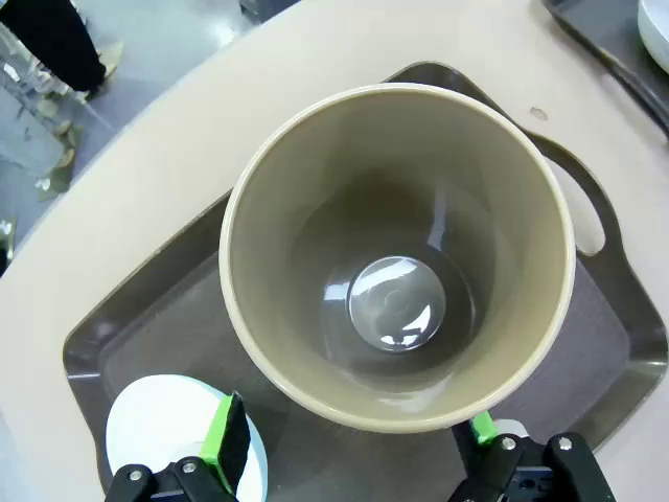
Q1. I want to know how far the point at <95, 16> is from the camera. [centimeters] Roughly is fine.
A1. 186 cm

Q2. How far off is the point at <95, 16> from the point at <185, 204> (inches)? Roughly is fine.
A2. 107 in

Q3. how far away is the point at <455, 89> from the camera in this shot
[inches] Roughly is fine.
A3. 10 in

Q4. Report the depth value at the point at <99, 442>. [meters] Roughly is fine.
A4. 0.23 m

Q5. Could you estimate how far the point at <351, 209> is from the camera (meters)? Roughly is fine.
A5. 0.15 m

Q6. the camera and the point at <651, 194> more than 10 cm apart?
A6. yes

